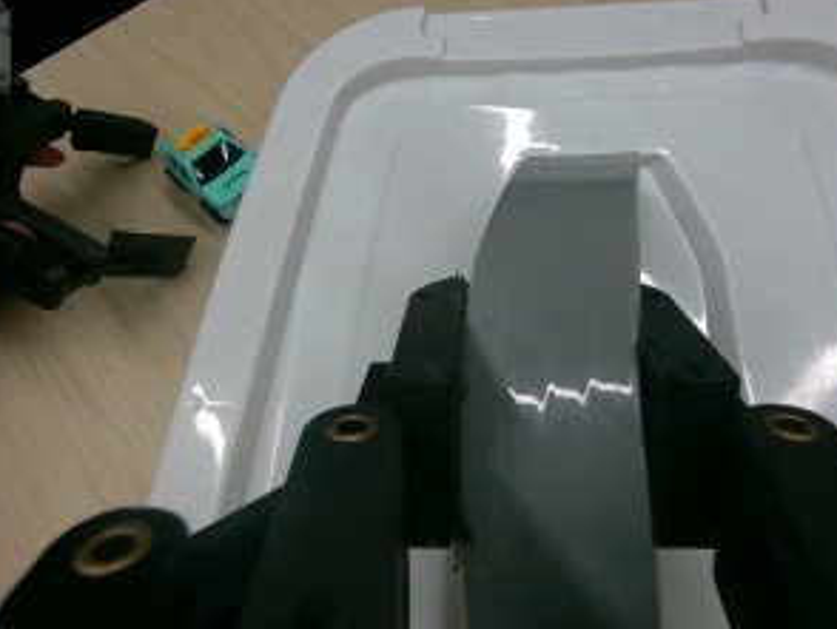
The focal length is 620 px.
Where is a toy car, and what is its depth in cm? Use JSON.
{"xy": [206, 155], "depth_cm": 32.8}
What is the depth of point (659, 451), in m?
0.078
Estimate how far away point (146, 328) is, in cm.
31.1
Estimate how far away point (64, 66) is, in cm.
42.4
